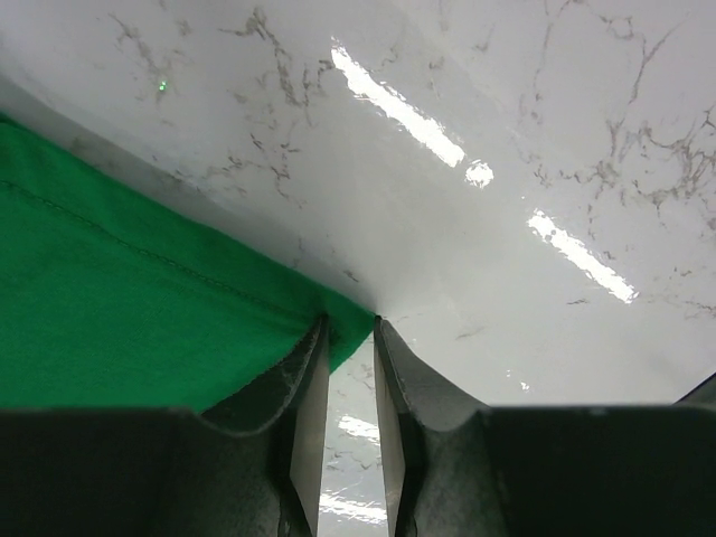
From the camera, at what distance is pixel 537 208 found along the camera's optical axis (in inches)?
5.73

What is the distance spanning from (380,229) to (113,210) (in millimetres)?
78

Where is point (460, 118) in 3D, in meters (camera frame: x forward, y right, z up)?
(0.125, 0.030, 0.044)

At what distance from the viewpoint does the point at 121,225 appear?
0.122 meters

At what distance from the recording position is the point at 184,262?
0.433 feet

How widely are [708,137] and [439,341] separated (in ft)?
0.372

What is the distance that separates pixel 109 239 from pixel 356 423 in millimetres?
120

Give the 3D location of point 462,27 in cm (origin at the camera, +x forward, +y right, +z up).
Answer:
(11.3, 2.8, 6.3)

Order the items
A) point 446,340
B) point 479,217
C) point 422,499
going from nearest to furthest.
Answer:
point 422,499, point 479,217, point 446,340

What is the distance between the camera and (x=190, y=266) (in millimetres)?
133

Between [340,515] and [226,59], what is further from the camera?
[340,515]

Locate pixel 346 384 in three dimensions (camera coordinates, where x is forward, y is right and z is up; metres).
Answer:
(0.173, -0.004, -0.045)

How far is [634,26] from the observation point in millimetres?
120

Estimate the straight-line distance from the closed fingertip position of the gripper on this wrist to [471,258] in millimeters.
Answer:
49

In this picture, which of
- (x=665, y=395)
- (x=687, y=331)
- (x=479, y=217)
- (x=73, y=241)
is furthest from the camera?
(x=665, y=395)

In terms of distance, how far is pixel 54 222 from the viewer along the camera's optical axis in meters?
0.118

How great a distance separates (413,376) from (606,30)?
0.109m

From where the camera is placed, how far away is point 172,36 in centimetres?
10.3

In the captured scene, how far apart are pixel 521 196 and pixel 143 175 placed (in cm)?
11.5

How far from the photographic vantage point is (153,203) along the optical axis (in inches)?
4.80

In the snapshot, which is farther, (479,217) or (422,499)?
(479,217)

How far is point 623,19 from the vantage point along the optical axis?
0.119 meters

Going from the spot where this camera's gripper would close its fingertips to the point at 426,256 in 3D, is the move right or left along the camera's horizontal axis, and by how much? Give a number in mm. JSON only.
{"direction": "right", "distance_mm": 26}

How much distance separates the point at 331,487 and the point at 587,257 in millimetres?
152

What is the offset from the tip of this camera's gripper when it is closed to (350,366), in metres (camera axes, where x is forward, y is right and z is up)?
(0.019, 0.000, -0.016)

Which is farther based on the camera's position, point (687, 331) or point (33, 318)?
point (687, 331)

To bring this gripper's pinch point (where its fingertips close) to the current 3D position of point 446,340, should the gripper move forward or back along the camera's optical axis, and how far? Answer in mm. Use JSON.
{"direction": "forward", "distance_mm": 21}
